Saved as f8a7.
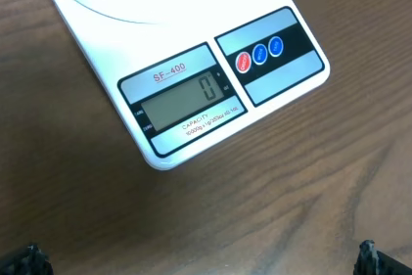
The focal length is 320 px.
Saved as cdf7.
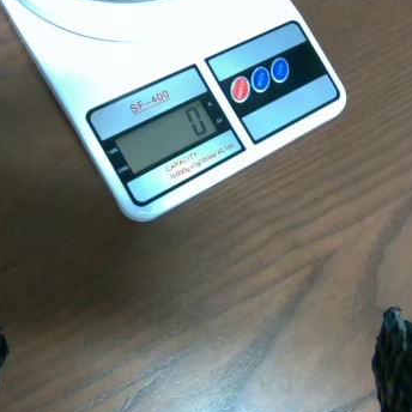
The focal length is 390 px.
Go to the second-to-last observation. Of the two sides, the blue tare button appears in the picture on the right.
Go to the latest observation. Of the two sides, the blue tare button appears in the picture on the right.
